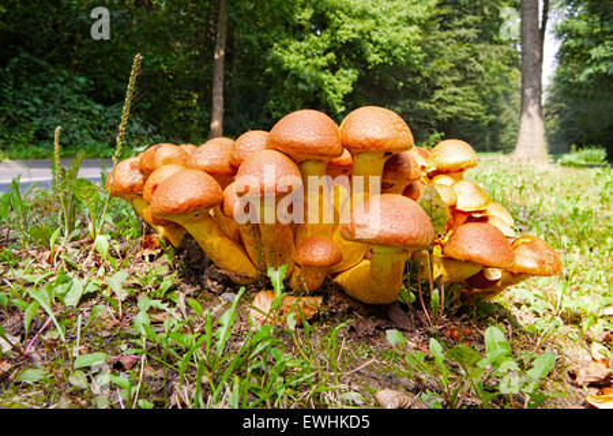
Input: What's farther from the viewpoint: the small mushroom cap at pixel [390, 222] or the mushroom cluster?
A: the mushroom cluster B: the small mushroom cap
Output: A: the mushroom cluster
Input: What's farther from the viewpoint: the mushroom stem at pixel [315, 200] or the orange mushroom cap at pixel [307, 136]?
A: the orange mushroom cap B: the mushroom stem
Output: B: the mushroom stem
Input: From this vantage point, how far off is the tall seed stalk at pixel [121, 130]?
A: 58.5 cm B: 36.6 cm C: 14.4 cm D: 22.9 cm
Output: B: 36.6 cm
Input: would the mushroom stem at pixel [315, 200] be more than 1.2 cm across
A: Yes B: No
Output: A: Yes
